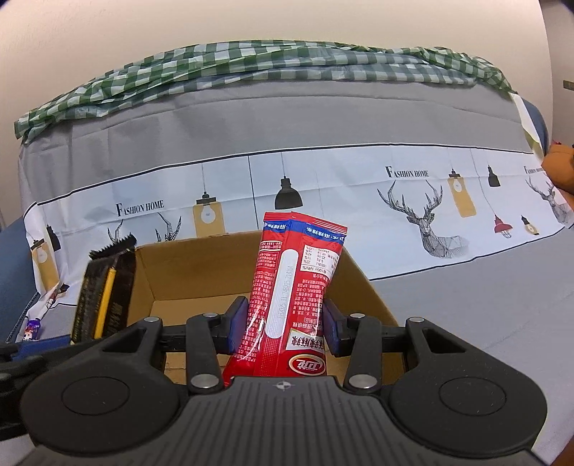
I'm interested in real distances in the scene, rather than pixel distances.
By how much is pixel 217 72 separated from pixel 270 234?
1.627ft

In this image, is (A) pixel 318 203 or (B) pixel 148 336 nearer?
(B) pixel 148 336

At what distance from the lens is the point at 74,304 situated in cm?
40.4

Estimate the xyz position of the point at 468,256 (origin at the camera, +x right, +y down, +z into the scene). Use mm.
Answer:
(402, 33, 486)

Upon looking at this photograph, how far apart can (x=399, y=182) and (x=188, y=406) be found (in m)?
0.616

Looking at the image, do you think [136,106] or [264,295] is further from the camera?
[136,106]

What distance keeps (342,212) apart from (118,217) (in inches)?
19.48

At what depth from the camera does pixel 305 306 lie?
135 millimetres

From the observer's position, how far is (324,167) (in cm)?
55.3

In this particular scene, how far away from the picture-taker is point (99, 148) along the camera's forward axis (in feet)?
1.546

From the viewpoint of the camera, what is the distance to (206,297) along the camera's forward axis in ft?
1.310

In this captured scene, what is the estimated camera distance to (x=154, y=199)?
0.515 metres

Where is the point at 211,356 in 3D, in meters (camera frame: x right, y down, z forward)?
(-0.021, 0.033, 0.068)

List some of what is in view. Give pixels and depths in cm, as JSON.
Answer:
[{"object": "dark packet", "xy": [108, 287], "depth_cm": 10.6}]

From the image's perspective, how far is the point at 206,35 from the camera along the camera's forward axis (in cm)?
56.1

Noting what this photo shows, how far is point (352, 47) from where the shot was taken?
53.6 centimetres

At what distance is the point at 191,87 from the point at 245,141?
0.175 metres

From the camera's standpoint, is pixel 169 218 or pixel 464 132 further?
pixel 464 132
